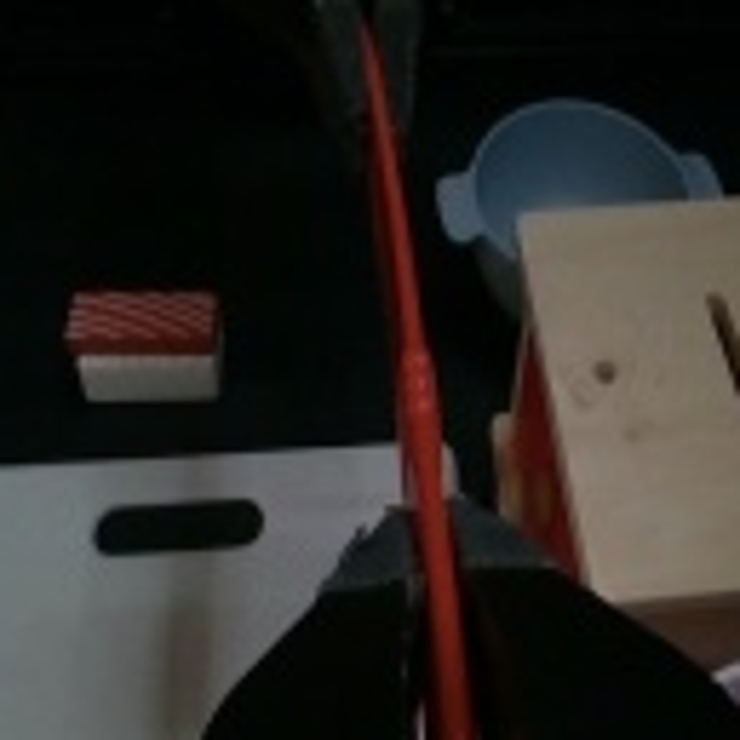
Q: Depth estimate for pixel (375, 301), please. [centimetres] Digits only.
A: 50.2
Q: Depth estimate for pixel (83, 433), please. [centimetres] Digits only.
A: 45.2
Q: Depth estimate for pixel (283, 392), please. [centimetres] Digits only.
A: 46.7
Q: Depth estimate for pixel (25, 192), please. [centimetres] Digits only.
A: 54.4
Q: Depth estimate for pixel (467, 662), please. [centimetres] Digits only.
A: 10.5
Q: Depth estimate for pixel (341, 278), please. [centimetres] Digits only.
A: 51.2
